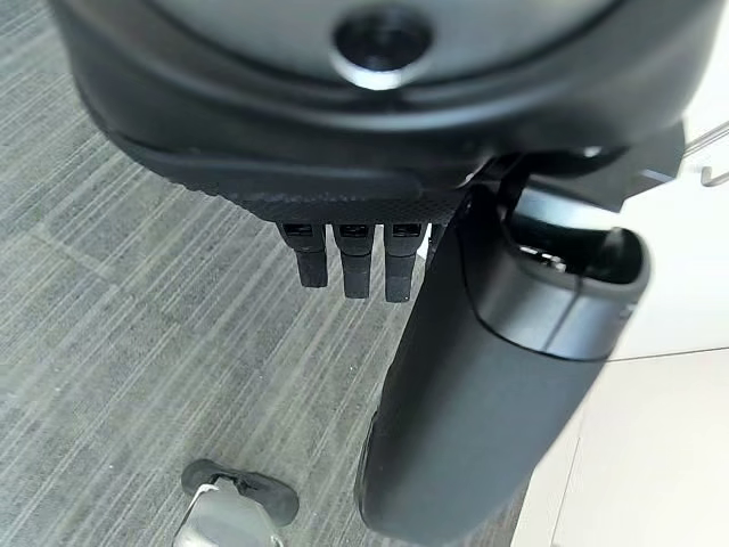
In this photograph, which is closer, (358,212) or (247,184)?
(247,184)

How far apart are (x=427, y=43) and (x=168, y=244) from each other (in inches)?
24.35

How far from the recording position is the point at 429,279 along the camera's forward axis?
0.07 metres

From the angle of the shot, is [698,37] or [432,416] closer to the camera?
[698,37]

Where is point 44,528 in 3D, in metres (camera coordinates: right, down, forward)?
(-0.429, 0.309, 0.428)

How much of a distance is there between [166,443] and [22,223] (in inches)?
14.79

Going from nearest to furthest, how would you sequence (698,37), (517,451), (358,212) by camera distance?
(698,37) → (517,451) → (358,212)

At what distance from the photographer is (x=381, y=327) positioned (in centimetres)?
66.2

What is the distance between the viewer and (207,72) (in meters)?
0.04

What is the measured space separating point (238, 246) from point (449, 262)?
595 mm

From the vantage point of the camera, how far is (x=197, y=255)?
0.57 m

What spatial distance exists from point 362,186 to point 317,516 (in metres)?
0.63

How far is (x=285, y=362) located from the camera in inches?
22.94

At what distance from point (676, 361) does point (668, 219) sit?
12.64 inches

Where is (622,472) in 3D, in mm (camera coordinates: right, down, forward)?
(407, 312, 577)

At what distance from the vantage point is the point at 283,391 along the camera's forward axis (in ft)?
1.88

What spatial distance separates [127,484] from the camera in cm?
47.1

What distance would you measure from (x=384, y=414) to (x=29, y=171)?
70.0 centimetres

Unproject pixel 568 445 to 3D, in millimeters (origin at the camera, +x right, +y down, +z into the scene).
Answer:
(376, 316, 688)

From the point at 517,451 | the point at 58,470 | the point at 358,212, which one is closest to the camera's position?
the point at 517,451

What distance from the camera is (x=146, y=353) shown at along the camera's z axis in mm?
511

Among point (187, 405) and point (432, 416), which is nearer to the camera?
point (432, 416)

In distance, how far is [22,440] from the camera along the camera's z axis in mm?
438
